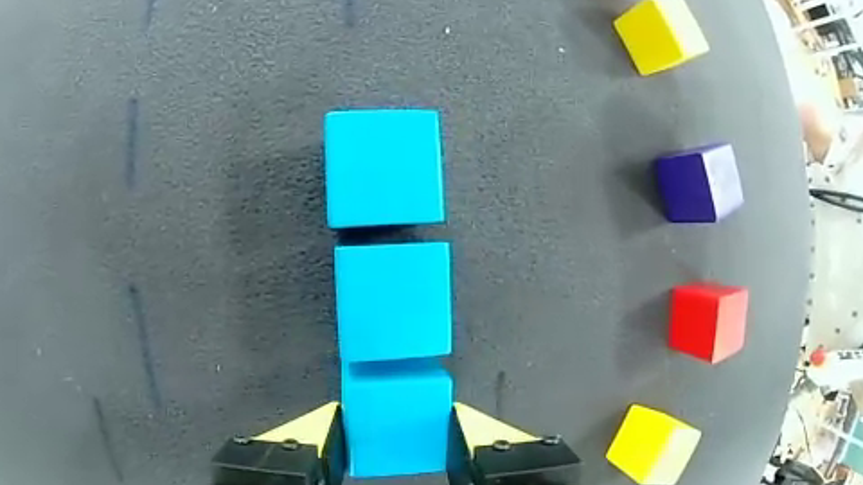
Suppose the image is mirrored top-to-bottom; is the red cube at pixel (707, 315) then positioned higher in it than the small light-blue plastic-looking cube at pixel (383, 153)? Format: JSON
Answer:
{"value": "yes"}
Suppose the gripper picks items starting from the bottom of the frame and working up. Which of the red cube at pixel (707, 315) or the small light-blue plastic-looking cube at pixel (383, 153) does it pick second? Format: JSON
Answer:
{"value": "the small light-blue plastic-looking cube"}
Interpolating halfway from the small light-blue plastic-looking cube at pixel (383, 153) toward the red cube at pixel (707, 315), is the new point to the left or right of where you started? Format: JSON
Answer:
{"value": "right"}
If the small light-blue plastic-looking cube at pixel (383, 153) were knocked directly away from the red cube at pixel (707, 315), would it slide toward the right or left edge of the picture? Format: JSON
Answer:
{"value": "left"}
